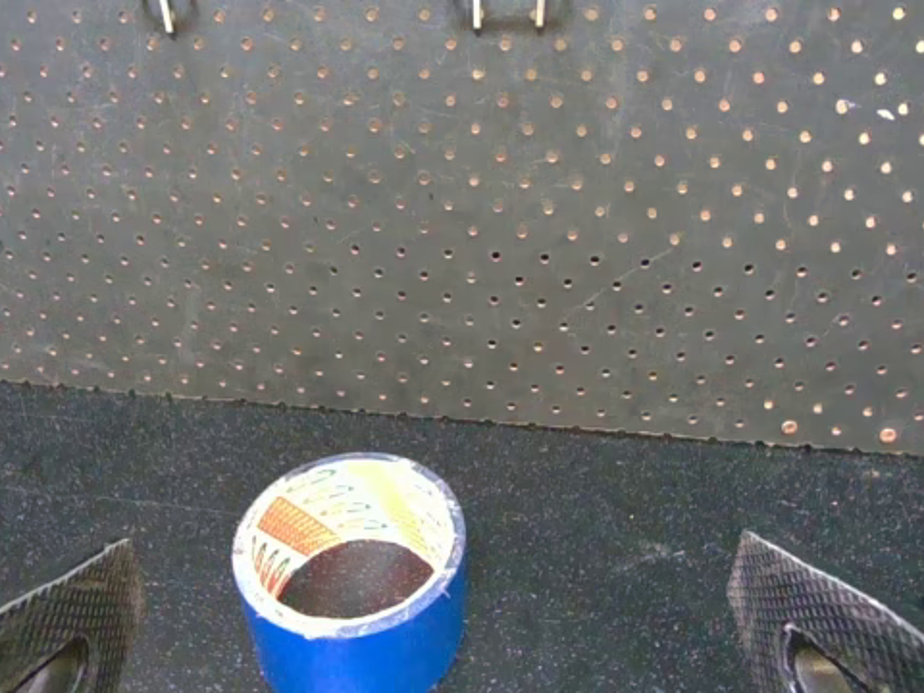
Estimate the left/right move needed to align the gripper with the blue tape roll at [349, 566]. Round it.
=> 4 centimeters left
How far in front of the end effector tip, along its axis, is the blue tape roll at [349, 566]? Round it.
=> 13 centimeters
